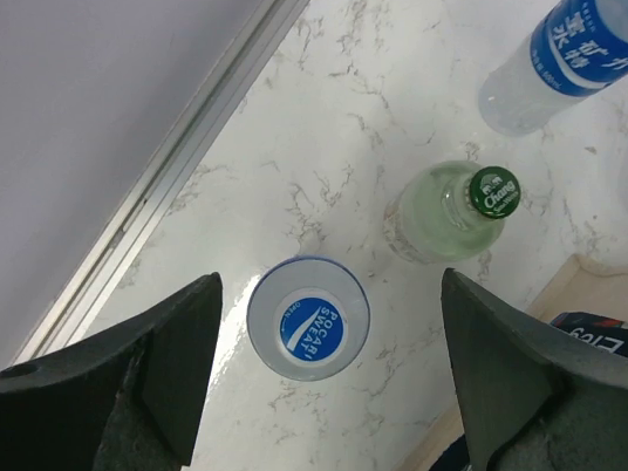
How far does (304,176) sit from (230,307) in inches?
4.97

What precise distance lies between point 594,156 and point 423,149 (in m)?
0.16

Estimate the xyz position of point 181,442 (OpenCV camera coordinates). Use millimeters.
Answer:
(-32, 49, 111)

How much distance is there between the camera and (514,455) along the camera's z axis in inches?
3.49

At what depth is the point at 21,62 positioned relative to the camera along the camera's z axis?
0.785 ft

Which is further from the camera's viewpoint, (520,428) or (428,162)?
(428,162)

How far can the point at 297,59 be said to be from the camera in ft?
1.33

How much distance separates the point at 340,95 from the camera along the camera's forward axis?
0.40 metres

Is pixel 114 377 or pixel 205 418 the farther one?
pixel 205 418

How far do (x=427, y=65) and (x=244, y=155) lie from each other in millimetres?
183

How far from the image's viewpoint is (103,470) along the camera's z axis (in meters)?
0.08

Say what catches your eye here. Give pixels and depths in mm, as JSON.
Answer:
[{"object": "Pocari Sweat bottle", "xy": [308, 319], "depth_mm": 177}]

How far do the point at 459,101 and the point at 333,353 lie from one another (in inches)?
12.12

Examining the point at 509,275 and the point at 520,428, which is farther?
the point at 509,275

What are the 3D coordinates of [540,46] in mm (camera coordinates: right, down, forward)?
(151, -126, 294)

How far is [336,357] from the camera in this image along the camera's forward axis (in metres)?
0.18

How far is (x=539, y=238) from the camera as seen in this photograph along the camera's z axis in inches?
15.55

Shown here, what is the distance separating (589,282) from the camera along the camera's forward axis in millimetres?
366
